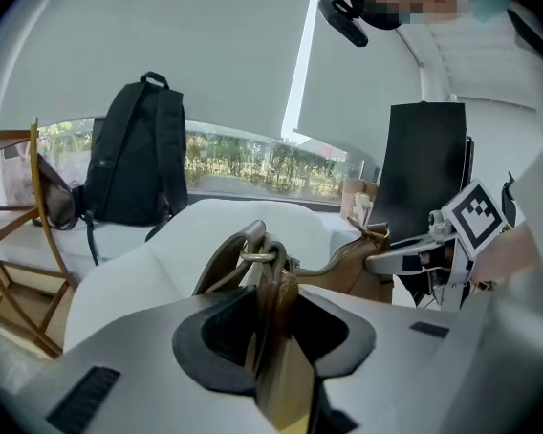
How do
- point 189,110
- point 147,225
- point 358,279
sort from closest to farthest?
point 358,279 < point 147,225 < point 189,110

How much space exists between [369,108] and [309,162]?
0.597 m

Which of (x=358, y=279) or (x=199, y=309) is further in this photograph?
(x=358, y=279)

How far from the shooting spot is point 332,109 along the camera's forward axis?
24.54 inches

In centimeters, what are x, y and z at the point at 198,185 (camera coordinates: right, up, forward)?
(-50.0, 21.1, 91.0)

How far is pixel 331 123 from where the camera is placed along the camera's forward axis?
650mm

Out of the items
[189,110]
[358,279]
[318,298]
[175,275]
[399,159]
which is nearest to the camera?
[318,298]

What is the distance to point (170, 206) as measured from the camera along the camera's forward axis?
396mm

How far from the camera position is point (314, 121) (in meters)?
0.617

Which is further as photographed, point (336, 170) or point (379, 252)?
point (336, 170)

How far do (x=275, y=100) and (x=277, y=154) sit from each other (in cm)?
45.2

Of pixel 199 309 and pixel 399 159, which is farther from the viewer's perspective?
pixel 399 159

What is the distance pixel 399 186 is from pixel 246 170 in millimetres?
916

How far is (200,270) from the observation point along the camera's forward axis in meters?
0.245

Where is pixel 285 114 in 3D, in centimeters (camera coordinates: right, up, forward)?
(6.7, 50.0, 60.6)

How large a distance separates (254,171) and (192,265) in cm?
88.9

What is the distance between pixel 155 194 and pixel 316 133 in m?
0.732

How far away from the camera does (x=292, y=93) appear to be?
565 mm

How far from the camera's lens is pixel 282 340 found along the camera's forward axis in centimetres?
8.7

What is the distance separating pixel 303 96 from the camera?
21.72 inches

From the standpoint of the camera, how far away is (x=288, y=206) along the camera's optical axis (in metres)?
0.400

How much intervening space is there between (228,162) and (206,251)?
81.5 cm

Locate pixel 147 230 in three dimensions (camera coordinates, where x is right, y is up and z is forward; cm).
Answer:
(-36.3, -4.2, 34.6)
